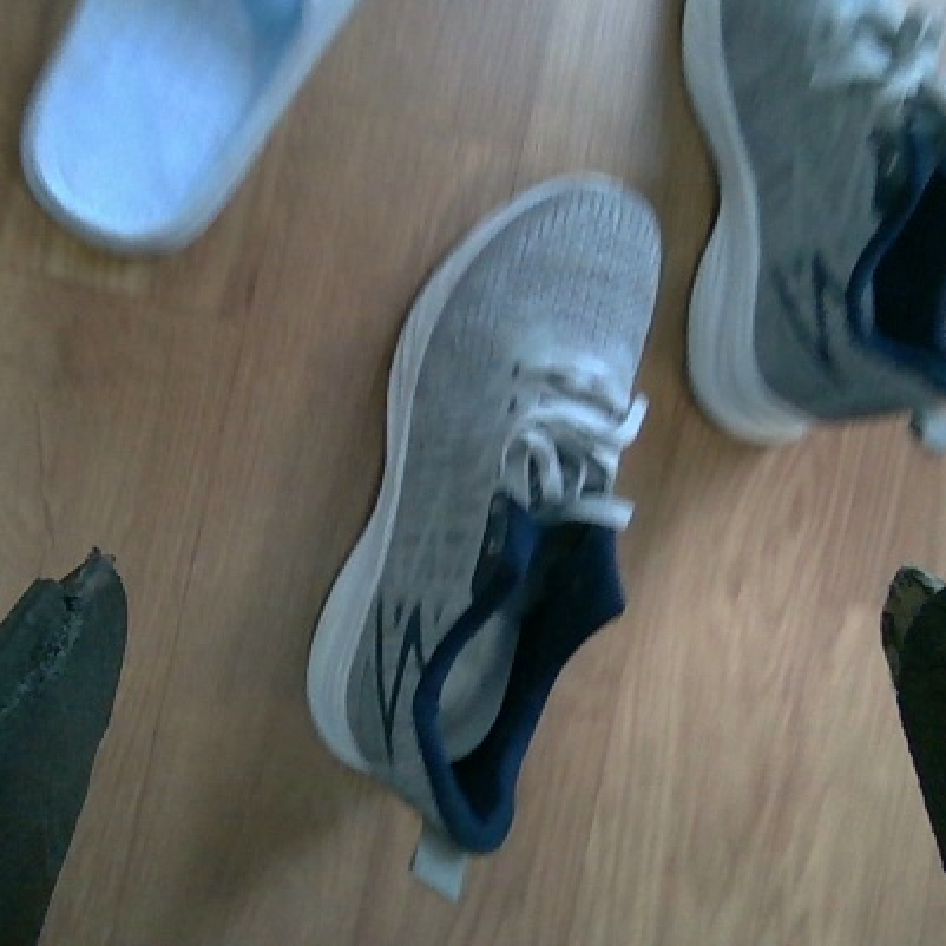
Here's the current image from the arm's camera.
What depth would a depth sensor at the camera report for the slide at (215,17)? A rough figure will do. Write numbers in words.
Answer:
Thirty-five centimetres
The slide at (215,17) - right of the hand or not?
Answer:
No
